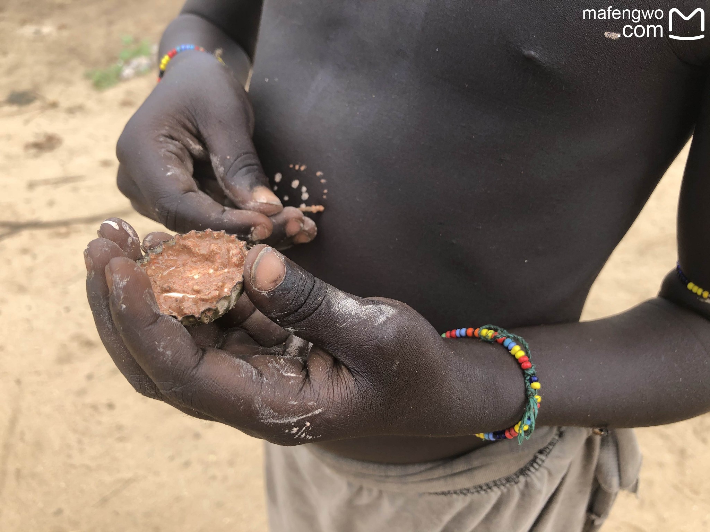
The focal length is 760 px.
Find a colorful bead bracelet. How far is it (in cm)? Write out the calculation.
Position in the image: (527, 372)
Edge pixels: (491, 325), (529, 435)
Size in the image = sqrt((529 - 491)^2 + (435 - 325)^2) = 116 px
Actual size: about 4.0 cm
Distance = focal length * actual size / size in the image = 760 * 4.0 / 116 = 26.2 cm
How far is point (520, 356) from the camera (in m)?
0.257
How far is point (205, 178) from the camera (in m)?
0.305
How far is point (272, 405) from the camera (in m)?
0.212
